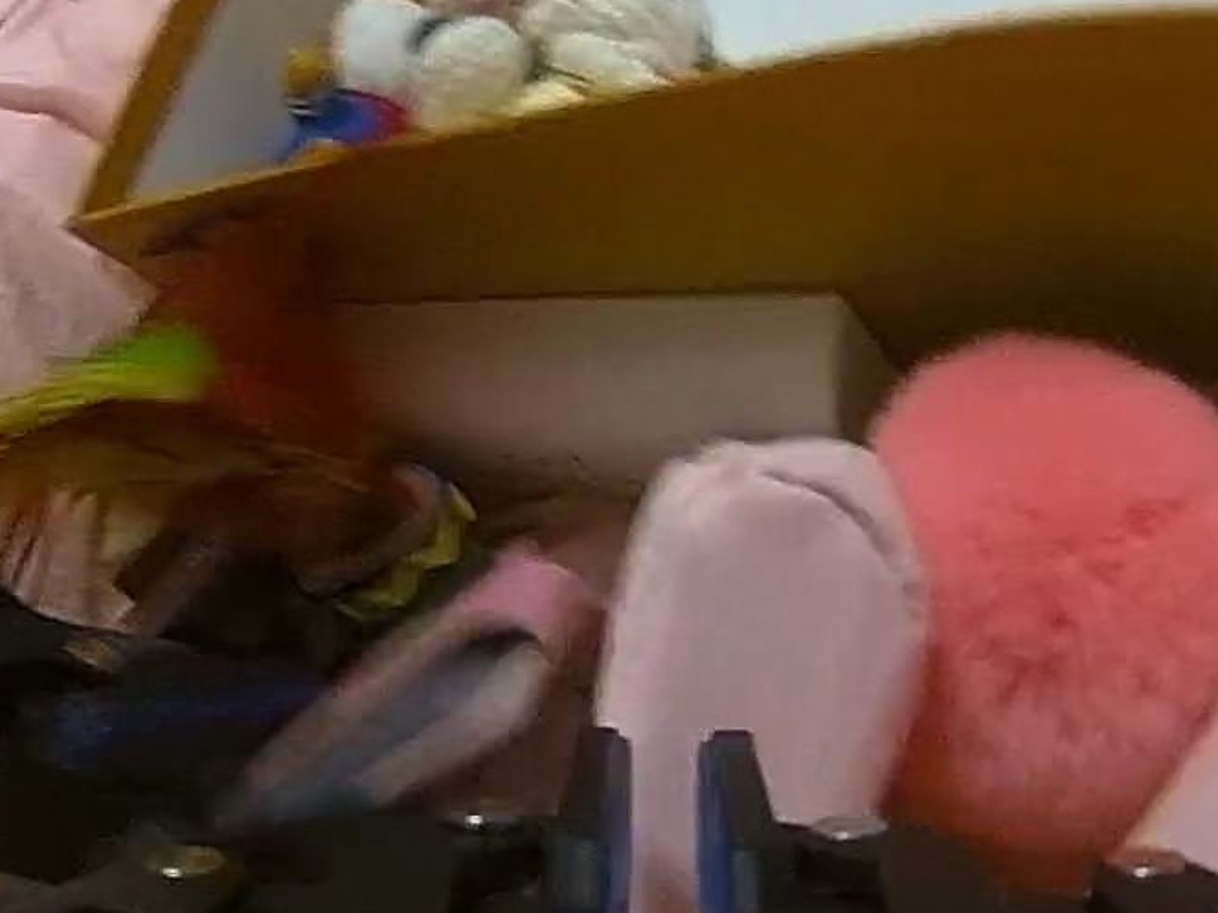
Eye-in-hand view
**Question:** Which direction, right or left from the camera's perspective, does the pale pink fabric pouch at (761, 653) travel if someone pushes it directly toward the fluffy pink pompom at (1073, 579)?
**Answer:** Right.

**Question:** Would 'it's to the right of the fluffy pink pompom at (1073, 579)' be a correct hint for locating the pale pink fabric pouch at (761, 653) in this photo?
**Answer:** No.

